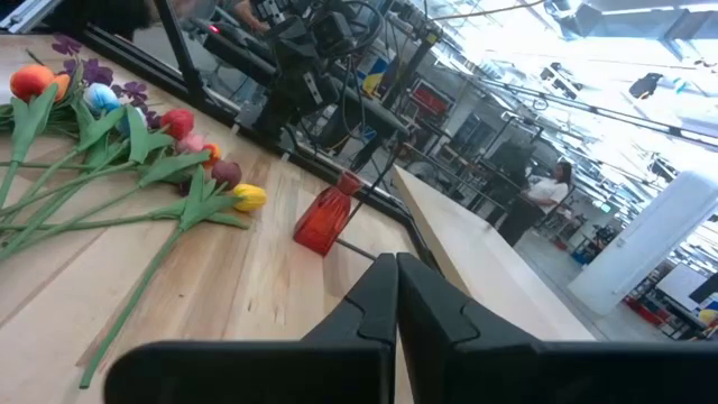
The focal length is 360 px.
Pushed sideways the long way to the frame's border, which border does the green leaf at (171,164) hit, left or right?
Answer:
right
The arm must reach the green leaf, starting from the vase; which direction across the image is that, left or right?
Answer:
left
